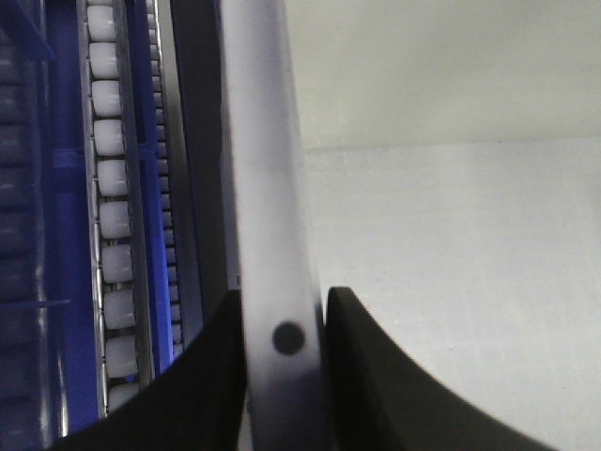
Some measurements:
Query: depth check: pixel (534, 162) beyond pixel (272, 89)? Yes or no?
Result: Yes.
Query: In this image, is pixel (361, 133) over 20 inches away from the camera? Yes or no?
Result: No.
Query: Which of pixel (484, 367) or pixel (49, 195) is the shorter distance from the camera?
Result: Pixel (484, 367).
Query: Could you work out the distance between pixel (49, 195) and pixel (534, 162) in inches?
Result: Roughly 14.7 inches.
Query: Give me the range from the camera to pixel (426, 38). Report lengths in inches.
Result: Roughly 8.3 inches.
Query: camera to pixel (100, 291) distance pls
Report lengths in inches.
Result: Roughly 13.9 inches.
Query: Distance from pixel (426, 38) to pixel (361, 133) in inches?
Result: Roughly 3.8 inches.
